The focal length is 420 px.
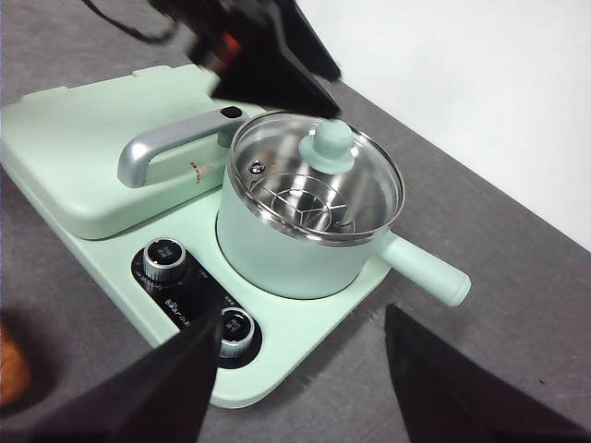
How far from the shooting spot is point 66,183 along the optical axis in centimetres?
34.4

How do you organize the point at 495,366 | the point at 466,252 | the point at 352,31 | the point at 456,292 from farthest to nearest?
1. the point at 352,31
2. the point at 466,252
3. the point at 495,366
4. the point at 456,292

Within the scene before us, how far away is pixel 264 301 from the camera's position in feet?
1.18

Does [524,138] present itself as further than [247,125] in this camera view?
Yes

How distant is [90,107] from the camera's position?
41.3 cm

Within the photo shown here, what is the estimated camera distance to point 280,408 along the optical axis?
1.174ft

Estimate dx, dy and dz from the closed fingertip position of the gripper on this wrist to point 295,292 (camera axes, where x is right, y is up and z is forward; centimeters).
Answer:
(-0.7, -3.3, 23.8)

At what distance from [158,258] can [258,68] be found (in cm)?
16.8

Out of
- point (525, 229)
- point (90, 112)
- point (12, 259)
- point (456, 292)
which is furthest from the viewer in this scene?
point (525, 229)

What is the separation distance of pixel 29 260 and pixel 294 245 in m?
0.25

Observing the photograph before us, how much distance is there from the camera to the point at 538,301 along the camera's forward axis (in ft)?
1.74

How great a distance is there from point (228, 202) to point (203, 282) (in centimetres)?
7.1

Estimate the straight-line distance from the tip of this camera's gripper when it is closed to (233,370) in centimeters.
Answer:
21.2

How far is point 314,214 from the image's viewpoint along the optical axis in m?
0.40

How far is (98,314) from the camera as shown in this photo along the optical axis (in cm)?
36.9

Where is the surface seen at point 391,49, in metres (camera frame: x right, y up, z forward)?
(0.151, 0.289, 0.707)

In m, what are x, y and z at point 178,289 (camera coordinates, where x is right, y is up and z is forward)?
(-0.102, -0.057, 0.341)

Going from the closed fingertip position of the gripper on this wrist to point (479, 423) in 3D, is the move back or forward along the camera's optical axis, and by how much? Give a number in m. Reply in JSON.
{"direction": "back", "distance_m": 0.054}

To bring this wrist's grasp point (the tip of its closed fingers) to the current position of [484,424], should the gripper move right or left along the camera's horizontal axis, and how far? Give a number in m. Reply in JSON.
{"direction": "right", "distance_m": 0.028}

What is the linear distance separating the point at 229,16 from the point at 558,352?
49.5cm

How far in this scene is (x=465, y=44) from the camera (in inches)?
24.88

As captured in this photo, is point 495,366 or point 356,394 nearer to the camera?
point 356,394

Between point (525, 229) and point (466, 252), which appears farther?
point (525, 229)

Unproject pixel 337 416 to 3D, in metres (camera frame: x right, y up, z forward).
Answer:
(0.030, -0.173, 0.366)

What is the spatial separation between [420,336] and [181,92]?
17.20 inches

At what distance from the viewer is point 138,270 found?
0.34 m
